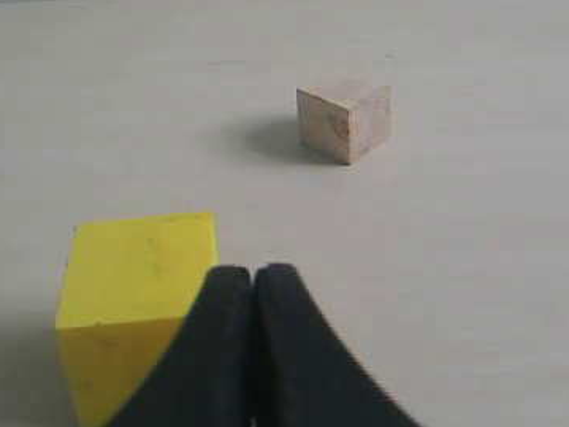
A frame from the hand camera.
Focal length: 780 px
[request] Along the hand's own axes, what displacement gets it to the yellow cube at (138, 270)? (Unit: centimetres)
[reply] 4.1 centimetres left; 9.5 centimetres down; 16.8 centimetres forward
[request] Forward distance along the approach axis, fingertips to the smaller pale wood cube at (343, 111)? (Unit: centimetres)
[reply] 30.9 centimetres
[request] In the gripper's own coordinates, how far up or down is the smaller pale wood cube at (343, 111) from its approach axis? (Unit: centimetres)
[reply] 8.2 centimetres down
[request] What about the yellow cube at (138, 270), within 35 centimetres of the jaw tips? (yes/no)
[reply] yes
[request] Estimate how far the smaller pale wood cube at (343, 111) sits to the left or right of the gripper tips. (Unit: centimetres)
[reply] 5.9 centimetres right
